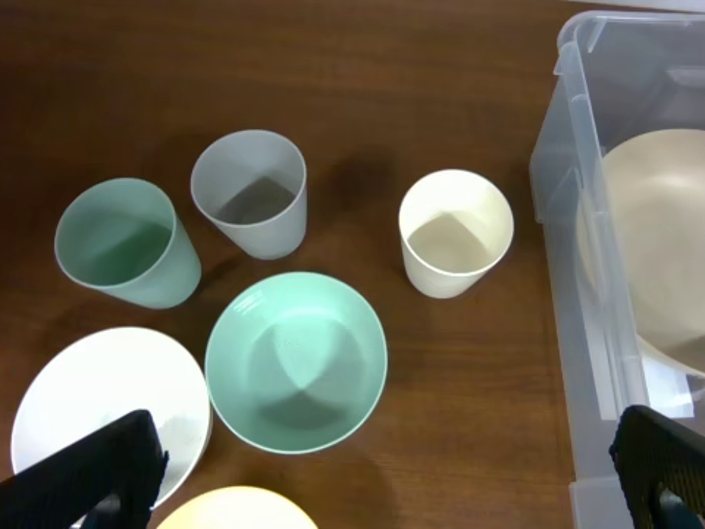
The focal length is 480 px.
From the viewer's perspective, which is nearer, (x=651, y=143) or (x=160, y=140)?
(x=651, y=143)

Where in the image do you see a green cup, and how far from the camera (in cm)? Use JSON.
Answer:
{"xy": [125, 243], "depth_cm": 37.8}

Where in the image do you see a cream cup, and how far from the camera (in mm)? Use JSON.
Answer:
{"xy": [454, 231], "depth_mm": 380}

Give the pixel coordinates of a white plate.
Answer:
(106, 412)

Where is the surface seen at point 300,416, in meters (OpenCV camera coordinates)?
(-0.037, 0.110, 0.349)

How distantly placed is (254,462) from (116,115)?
13.39 inches

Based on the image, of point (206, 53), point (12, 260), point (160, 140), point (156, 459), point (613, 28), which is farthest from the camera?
point (206, 53)

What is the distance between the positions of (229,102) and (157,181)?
0.103 metres

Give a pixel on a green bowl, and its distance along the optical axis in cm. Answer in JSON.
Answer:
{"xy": [297, 360], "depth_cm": 36.4}

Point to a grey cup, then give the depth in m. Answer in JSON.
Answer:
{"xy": [248, 193], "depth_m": 0.396}

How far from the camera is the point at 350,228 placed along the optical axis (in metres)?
0.408

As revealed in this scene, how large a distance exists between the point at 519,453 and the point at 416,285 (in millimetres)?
144

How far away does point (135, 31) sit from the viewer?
0.506 metres

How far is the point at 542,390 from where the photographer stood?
34.9 centimetres

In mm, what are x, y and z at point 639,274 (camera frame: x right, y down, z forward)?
(233, 8, 367)

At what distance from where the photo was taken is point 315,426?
0.344m

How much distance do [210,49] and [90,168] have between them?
0.547 ft

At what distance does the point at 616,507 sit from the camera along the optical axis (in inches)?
10.58

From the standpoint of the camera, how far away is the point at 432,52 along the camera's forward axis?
1.580 feet

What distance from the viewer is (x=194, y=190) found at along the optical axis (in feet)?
1.081

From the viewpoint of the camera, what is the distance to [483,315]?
0.373 meters

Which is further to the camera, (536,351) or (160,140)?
(160,140)
